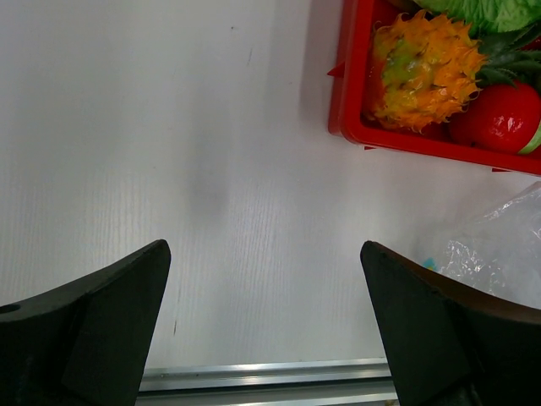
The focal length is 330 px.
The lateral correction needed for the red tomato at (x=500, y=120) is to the right.
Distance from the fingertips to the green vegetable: 31 centimeters.
